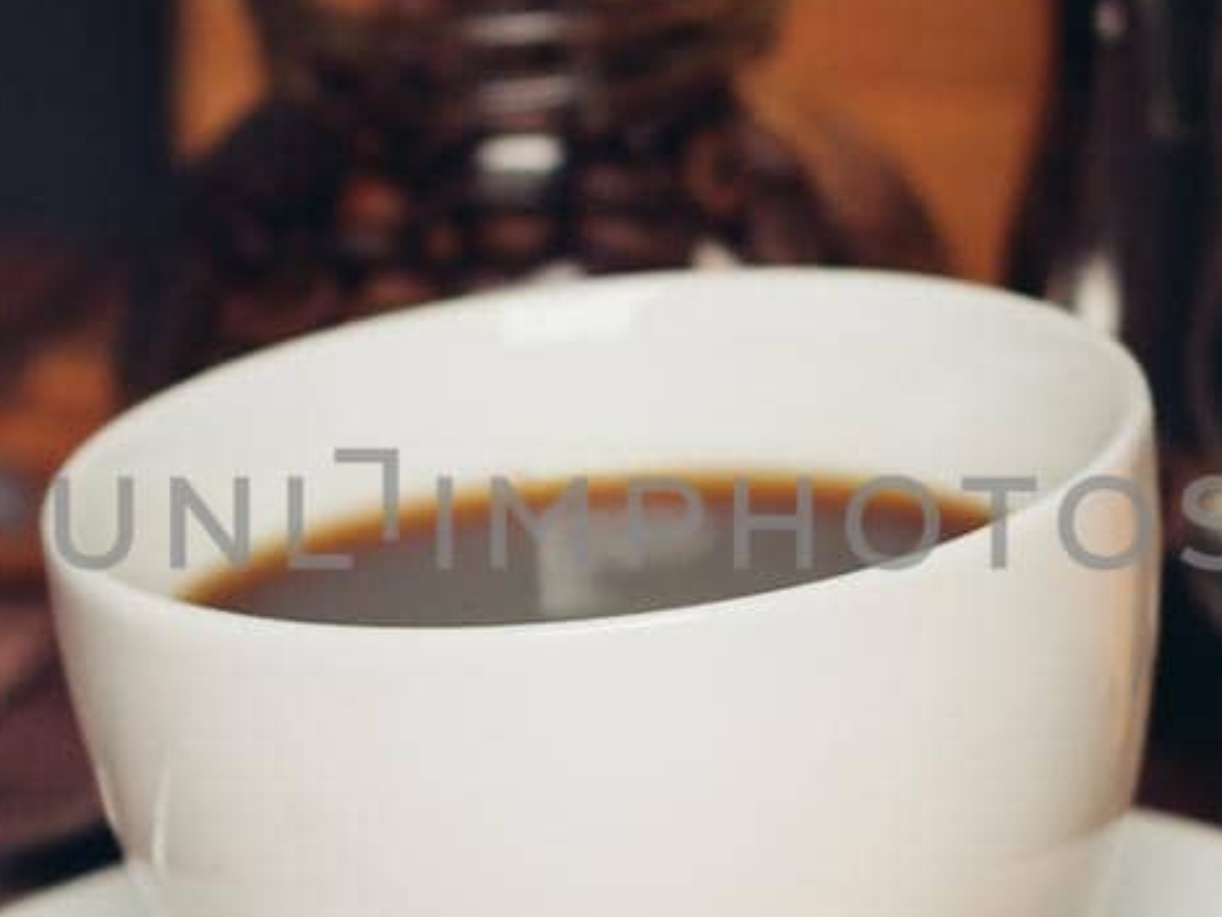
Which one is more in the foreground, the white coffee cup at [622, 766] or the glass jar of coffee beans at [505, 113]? the white coffee cup
